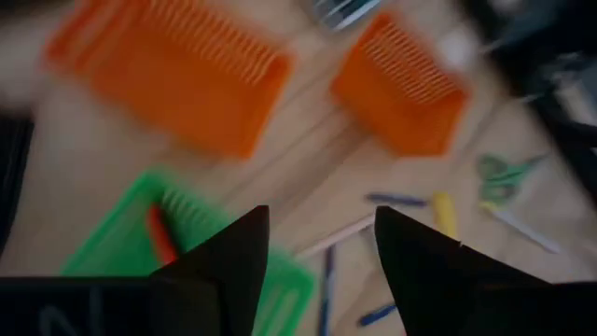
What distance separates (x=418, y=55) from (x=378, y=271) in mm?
255

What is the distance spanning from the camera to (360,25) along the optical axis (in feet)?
1.305

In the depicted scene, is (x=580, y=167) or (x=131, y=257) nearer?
(x=131, y=257)

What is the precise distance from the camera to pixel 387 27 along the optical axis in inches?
13.73

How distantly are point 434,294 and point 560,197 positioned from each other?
1.989 ft

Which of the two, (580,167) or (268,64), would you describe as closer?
(268,64)

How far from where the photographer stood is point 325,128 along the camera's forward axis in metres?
0.341

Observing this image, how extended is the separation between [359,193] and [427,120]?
0.143 metres

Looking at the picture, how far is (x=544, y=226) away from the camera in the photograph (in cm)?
47.5

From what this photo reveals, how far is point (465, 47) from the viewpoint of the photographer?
48.9 centimetres

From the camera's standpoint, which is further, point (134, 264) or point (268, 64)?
point (268, 64)

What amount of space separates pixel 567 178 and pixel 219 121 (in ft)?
2.002

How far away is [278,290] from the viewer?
0.850ft

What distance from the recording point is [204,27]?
264 millimetres

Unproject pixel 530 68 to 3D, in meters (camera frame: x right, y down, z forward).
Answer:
(0.374, -0.166, 0.486)

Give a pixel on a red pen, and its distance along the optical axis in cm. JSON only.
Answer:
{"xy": [159, 233], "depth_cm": 23.8}

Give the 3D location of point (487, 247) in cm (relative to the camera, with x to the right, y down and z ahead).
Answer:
(25.6, 10.5, 41.0)

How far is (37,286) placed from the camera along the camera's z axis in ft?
0.116
